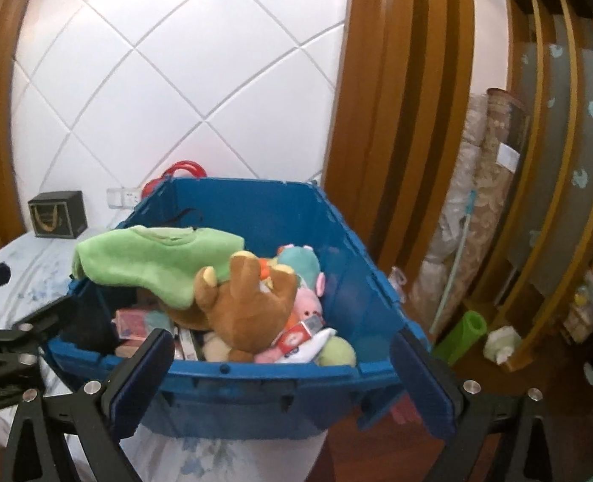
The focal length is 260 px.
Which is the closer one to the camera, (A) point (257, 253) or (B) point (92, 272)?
(B) point (92, 272)

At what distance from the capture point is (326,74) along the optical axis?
76.6 cm

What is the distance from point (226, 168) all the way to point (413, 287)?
2.995ft

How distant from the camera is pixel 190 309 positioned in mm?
285

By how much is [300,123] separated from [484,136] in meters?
0.752

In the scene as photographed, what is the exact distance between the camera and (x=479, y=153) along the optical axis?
0.830m

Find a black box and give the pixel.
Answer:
(57, 215)

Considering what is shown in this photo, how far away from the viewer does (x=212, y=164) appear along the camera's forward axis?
34.19 inches

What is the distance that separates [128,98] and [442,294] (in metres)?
1.527

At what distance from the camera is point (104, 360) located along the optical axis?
17.0cm

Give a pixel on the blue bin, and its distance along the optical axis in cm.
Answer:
[245, 374], 18.7 cm

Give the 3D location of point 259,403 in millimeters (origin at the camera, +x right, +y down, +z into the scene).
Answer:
(-36, 166, 229)

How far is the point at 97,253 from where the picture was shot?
0.202 meters

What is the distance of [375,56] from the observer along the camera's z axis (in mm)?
647

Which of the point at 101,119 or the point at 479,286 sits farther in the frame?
the point at 479,286

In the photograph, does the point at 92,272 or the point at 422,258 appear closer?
the point at 92,272

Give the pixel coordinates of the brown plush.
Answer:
(245, 304)

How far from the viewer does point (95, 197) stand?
0.831 metres

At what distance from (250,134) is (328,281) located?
0.609 meters

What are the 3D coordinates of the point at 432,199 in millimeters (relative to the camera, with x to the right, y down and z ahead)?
(505, -158, 872)
